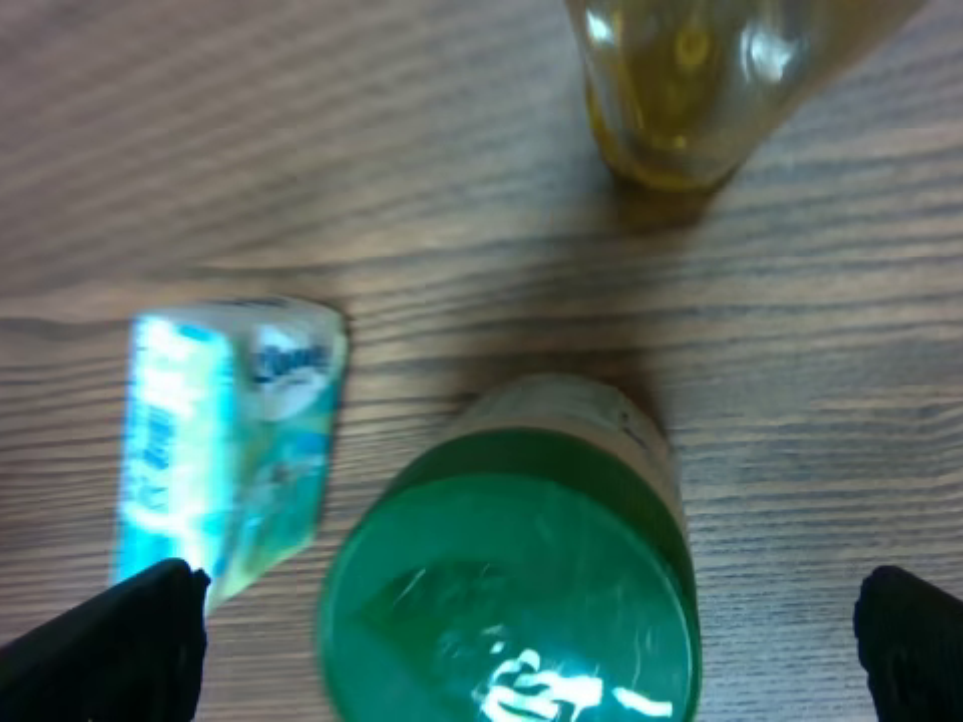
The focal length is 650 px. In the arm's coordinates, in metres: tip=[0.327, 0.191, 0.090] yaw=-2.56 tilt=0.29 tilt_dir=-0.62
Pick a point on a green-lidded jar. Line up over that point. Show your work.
Green-lidded jar: at (506, 612)
Where the gripper would land: (553, 568)
Offset right in the picture ~ -0.007 m
Offset up in the picture ~ -0.009 m
Picture right, in the arm's axes = (cos(yaw), sin(yaw)) = (cos(-2.56), sin(-2.56)) = (-0.836, -0.549)
Picture up, in the arm's axes = (-sin(yaw), cos(yaw)) = (0.549, -0.836)
Move = offset right * picture right + offset up * picture up = -0.007 * (-0.836, -0.549) + (-0.009) * (0.549, -0.836) = (0.001, 0.011) m
Goal = tip + move = (0.327, 0.191) + (0.001, 0.011) = (0.328, 0.202) m
Distance to move = sqrt(0.001**2 + 0.011**2) = 0.011 m
Lined up already (within 0.02 m)? 0.011 < 0.02, so yes
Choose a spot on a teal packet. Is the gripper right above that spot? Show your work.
Teal packet: at (235, 359)
Where the gripper would land: (553, 568)
Offset right in the picture ~ -0.073 m
Offset up in the picture ~ 0.026 m
Picture right, in the arm's axes = (cos(yaw), sin(yaw)) = (cos(-2.56), sin(-2.56)) = (-0.836, -0.549)
Picture up, in the arm's axes = (-sin(yaw), cos(yaw)) = (0.549, -0.836)
Move = offset right * picture right + offset up * picture up = -0.073 * (-0.836, -0.549) + 0.026 * (0.549, -0.836) = (0.075, 0.018) m
Goal = tip + move = (0.327, 0.191) + (0.075, 0.018) = (0.402, 0.209) m
Distance to move = sqrt(0.075**2 + 0.018**2) = 0.077 m
Lined up (within 0.02 m)? 0.077 >= 0.02, so no
